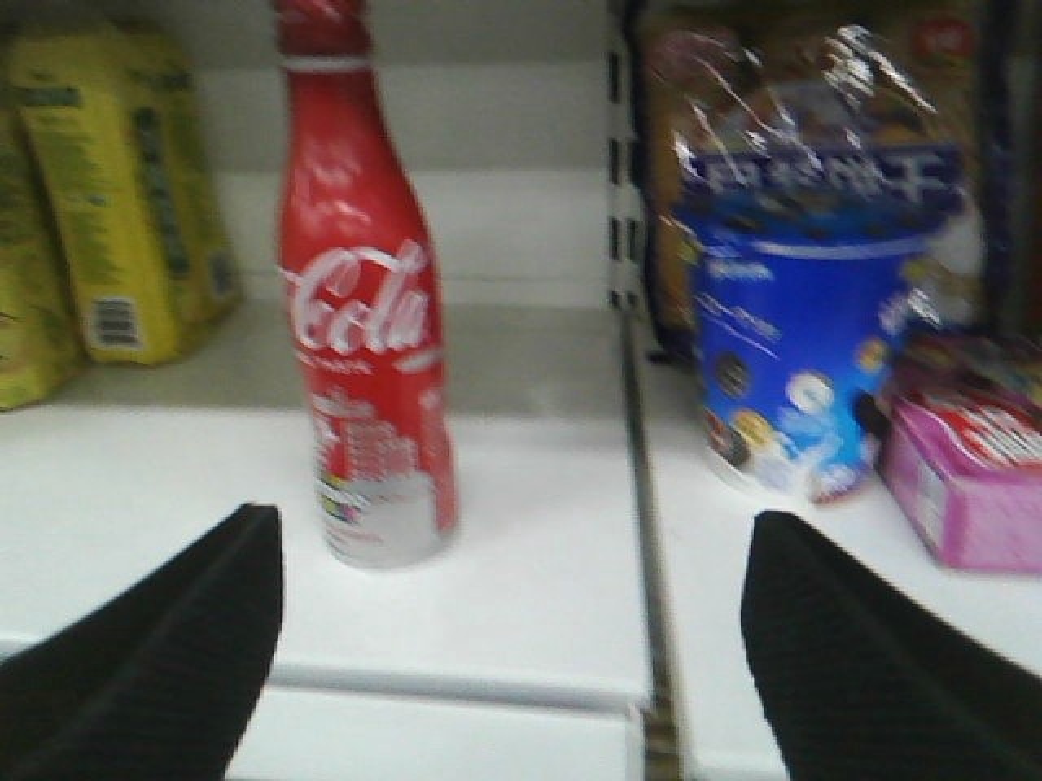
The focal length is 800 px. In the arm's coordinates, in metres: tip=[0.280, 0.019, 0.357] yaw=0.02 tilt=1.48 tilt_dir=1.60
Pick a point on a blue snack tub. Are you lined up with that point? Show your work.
Blue snack tub: pixel (798, 360)
Going straight down, the gripper lands: below the picture
Offset right in the picture ≈ 0.100 m
Offset up in the picture ≈ 0.172 m
Picture right, in the arm's axes = (cos(yaw), sin(yaw)) = (cos(0.02), sin(0.02)) = (1.000, 0.020)
Picture up, in the arm's axes = (-sin(yaw), cos(yaw)) = (-0.020, 1.000)
Move = offset right × picture right + offset up × picture up = 0.100 × (1.000, 0.020) + 0.172 × (-0.020, 1.000) = (0.097, 0.174) m
Target = tip + move = (0.280, 0.019) + (0.097, 0.174) = (0.377, 0.193) m
Distance to move = √(0.097² + 0.174²) = 0.199 m
Lined up (within 0.02 m)? 0.199 ≥ 0.02, so no
